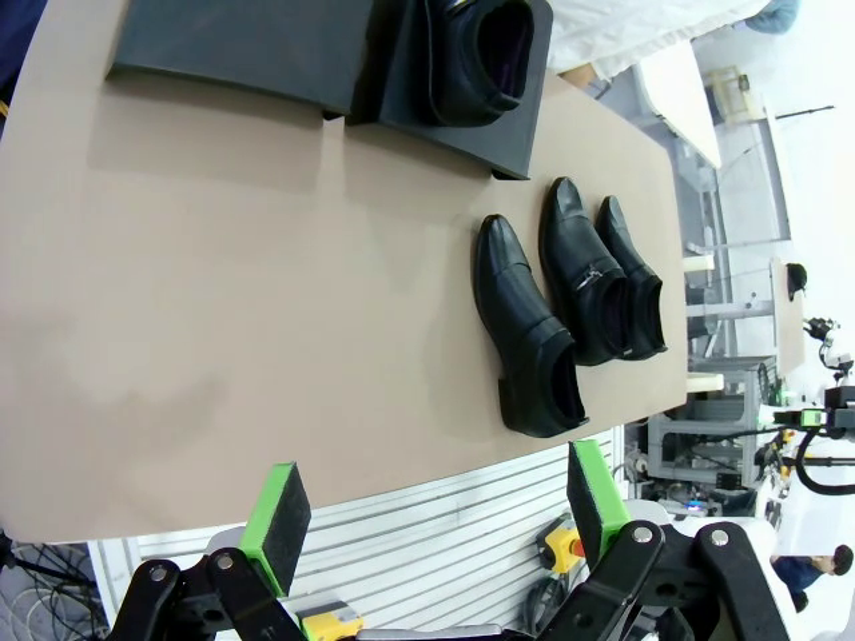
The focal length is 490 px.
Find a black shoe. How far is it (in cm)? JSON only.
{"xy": [539, 393], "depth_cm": 52.9}
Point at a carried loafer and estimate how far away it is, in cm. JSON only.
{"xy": [645, 286], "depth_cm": 69.1}
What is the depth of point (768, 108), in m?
3.064
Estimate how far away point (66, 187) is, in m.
0.298
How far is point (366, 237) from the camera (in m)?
0.482
